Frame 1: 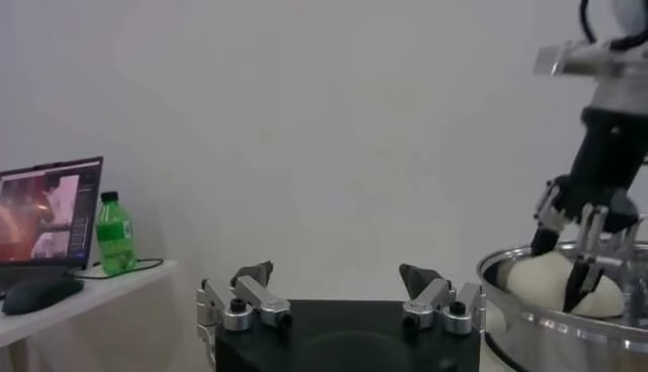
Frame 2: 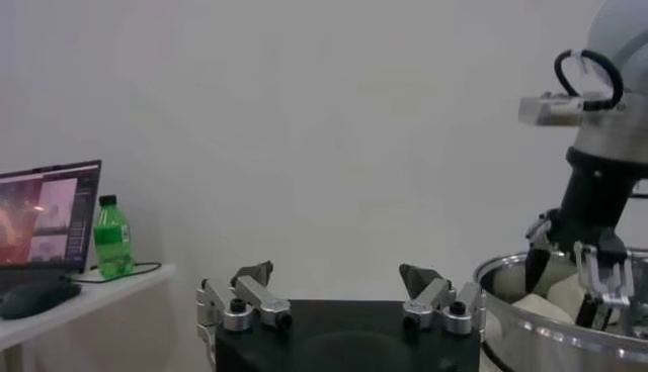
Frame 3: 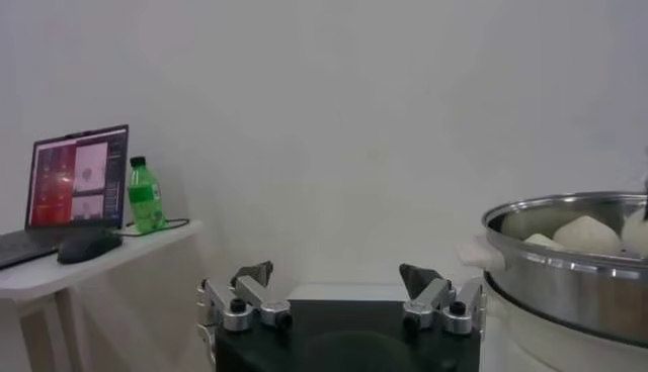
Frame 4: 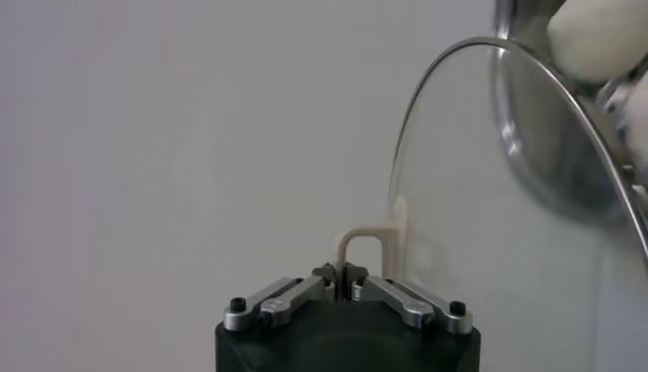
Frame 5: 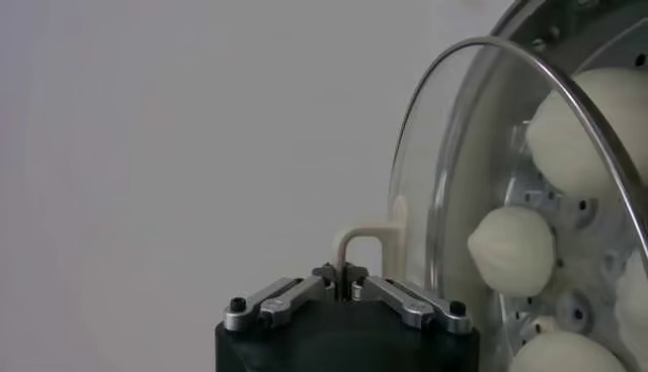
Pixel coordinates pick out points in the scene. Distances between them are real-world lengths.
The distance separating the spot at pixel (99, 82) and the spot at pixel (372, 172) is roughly 0.400 m.
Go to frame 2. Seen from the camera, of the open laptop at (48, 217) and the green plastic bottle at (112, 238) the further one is the open laptop.
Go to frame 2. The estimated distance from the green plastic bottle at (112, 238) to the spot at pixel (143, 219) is 0.227 m.
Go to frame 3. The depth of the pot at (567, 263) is 0.305 m.
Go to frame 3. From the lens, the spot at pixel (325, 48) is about 0.743 m away.
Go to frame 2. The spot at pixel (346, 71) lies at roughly 0.712 m from the camera.
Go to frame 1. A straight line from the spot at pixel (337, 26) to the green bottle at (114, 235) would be 0.630 m long.
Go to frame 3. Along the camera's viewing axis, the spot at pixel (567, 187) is 0.648 m out.
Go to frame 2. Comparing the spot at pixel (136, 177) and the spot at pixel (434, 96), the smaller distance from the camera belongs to the spot at pixel (434, 96).
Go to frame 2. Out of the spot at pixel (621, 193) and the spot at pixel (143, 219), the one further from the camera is the spot at pixel (143, 219).
